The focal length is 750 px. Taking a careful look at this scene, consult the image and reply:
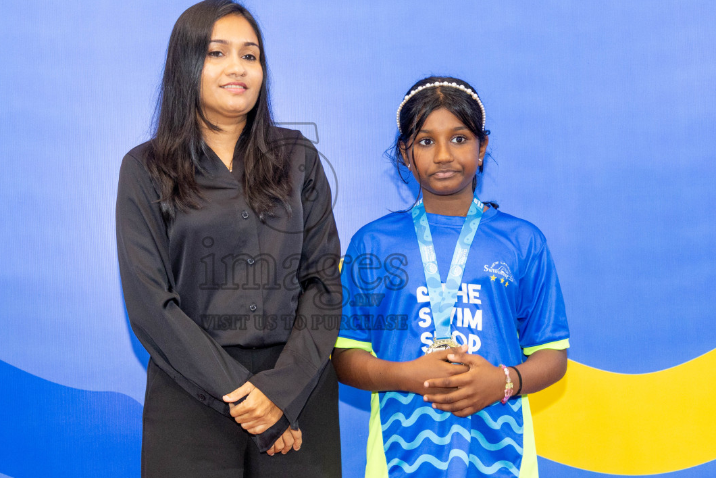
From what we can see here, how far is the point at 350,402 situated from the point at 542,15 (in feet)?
4.91

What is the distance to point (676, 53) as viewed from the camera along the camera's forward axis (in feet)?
8.81

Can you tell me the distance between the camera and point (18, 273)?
251cm

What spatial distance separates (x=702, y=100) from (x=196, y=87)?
1820 millimetres

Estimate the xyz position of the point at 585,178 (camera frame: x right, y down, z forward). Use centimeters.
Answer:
(78, -21, 266)

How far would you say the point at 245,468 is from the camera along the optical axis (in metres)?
1.72

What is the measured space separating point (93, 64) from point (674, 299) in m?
2.16

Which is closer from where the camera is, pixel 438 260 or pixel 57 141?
pixel 438 260

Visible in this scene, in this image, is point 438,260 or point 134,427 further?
point 134,427

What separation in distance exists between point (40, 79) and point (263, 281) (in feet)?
4.37

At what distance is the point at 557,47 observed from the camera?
2.65m

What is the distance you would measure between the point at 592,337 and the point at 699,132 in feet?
2.64

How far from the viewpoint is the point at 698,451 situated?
2682 mm

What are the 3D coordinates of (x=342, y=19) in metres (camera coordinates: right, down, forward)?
(-0.06, -0.76, 2.59)

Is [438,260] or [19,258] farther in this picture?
[19,258]

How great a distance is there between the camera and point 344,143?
2615 millimetres

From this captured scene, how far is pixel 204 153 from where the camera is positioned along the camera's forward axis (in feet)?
5.92

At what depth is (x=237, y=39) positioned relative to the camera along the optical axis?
1.84 m

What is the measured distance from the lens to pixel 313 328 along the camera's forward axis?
70.0 inches

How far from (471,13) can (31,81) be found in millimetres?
1537

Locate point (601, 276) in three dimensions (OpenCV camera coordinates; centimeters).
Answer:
(84, 13, 266)
